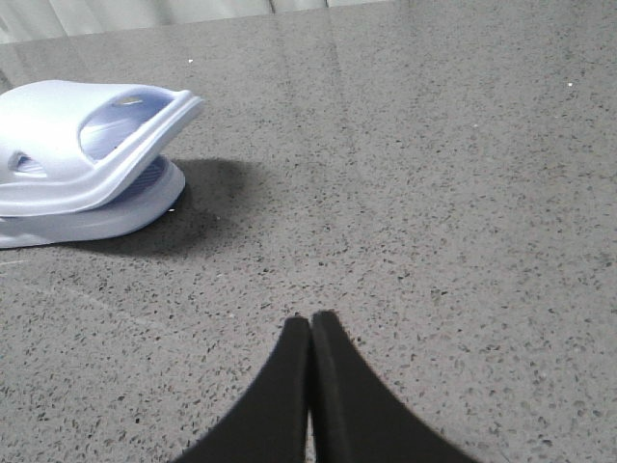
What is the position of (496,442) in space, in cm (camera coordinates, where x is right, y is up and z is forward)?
(6.7, -8.0, 17.4)

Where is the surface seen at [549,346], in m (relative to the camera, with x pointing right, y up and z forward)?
(0.097, -0.051, 0.195)

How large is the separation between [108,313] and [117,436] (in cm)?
7.9

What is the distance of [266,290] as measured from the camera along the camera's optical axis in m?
0.255

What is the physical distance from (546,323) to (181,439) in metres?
0.163

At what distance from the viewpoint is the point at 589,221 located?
23.9 cm

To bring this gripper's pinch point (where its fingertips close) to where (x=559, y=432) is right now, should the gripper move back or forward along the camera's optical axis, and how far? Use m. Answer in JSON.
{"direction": "forward", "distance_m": 0.054}

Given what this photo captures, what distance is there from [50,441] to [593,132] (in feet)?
1.102

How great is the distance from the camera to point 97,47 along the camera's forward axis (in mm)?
676

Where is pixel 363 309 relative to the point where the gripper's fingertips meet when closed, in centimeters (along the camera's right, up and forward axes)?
(2.5, -1.1, 11.3)

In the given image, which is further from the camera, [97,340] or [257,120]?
[257,120]

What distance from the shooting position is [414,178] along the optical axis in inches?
11.62

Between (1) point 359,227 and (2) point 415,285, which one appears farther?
(1) point 359,227

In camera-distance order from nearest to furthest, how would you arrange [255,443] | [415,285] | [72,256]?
[255,443]
[415,285]
[72,256]

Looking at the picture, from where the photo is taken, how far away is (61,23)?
774 millimetres

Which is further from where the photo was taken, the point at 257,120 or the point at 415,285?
the point at 257,120

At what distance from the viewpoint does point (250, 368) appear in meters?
0.221

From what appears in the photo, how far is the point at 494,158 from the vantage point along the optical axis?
29.2 cm

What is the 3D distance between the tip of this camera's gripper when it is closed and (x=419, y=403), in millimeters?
94

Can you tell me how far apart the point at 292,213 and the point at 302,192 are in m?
0.021

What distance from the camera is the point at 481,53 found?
0.396 metres

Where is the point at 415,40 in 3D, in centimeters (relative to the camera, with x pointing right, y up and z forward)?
(9.7, 17.1, 44.7)

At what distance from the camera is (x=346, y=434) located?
0.218 ft

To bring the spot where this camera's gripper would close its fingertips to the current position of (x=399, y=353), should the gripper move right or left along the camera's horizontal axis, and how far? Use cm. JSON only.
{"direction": "right", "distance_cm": 3.8}

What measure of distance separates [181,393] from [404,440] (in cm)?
17.9

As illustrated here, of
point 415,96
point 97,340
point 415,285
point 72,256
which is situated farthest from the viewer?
point 415,96

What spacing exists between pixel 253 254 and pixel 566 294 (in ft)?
0.534
